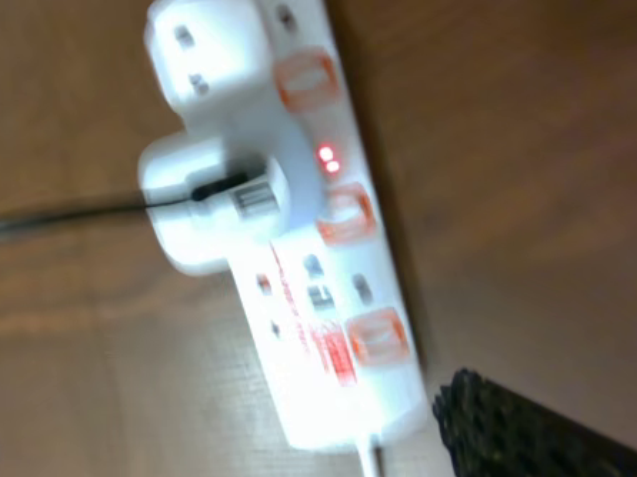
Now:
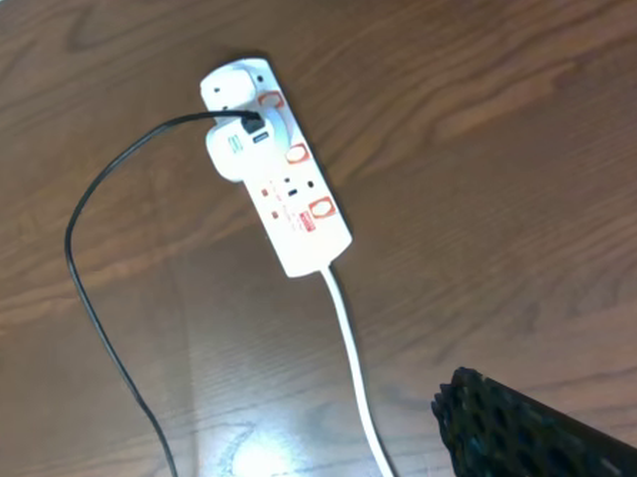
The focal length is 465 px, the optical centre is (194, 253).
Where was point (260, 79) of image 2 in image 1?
[288, 21]
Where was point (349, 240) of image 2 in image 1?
[415, 402]
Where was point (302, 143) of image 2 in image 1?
[359, 187]
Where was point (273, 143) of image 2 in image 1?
[284, 219]
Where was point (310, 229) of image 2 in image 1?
[342, 370]
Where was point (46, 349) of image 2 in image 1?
out of view
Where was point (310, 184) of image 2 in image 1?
[360, 284]
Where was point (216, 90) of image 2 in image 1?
[182, 40]
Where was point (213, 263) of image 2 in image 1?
[169, 352]
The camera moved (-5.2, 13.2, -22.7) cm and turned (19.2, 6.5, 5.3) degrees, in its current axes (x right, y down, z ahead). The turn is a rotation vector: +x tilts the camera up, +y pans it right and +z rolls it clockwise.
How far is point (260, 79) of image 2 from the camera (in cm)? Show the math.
In image 1: (288, 21)
Lens distortion: small
Without the rotation = (288, 21) rotated by (-19.2, -6.5, -5.3) degrees = (215, 191)
Shift in y = 191 - 79 = 112 px
Pixels from centre = 191 - 253 = -62 px
Depth = (focal length * move down - pixels from centre * move ahead) / shift = (465 * 13.2 - (-62) * (-22.7)) / 112 = (6138 - 1407.4) / 112 = 4730.6 / 112 = 42.2 cm
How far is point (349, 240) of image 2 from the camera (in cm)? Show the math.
In image 1: (415, 402)
Lens distortion: small
Without the rotation = (415, 402) rotated by (-19.2, -6.5, -5.3) degrees = (407, 565)
Shift in y = 565 - 240 = 325 px
Pixels from centre = 565 - 253 = 312 px
Depth = (focal length * move down - pixels from centre * move ahead) / shift = (465 * 13.2 - 312 * (-22.7)) / 325 = (6138 - (-7082.4)) / 325 = 13220.4 / 325 = 40.7 cm
